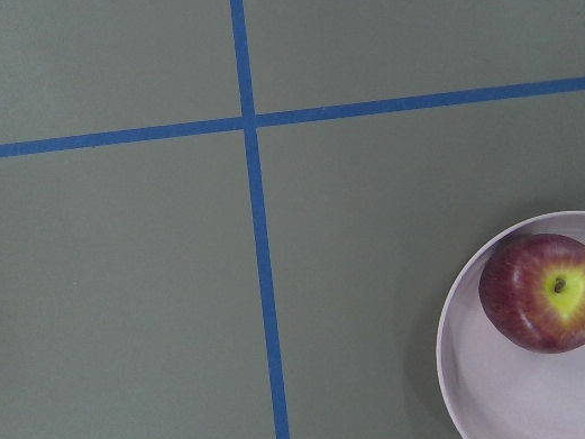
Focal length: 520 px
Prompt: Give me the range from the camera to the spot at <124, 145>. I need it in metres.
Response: 0.409 metres

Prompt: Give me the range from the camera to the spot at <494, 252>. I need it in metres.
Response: 0.379 metres

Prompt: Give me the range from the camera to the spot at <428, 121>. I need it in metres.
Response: 0.403 metres

